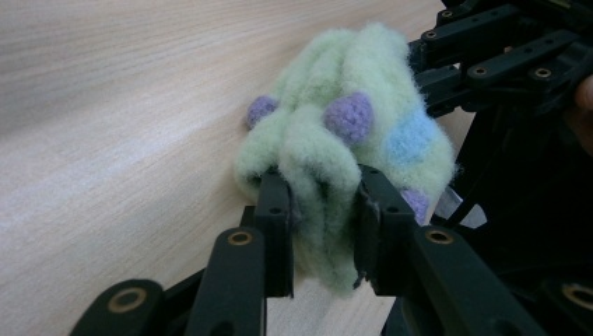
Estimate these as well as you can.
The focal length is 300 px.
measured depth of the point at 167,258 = 3.6 inches
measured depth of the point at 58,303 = 2.9 inches
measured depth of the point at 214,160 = 4.4 inches
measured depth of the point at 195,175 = 4.2 inches
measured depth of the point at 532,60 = 5.4 inches
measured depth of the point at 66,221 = 3.2 inches
